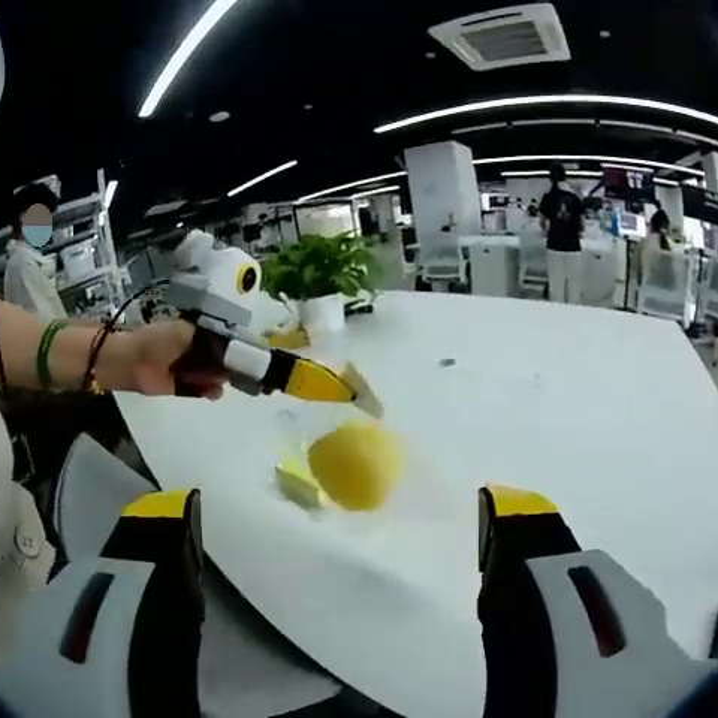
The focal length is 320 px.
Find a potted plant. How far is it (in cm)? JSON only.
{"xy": [317, 269], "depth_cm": 90.0}
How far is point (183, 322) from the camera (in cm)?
23.5
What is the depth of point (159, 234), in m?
5.058
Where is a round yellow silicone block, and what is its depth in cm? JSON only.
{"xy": [358, 459], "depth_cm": 22.4}
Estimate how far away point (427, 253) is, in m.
3.594
